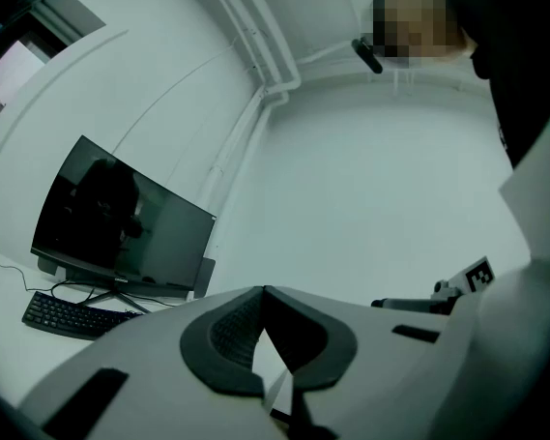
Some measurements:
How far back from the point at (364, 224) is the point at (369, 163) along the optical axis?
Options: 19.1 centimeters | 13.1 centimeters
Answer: 13.1 centimeters
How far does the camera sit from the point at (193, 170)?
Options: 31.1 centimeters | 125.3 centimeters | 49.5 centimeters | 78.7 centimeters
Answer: 78.7 centimeters
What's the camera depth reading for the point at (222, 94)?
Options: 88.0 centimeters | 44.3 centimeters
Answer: 88.0 centimeters
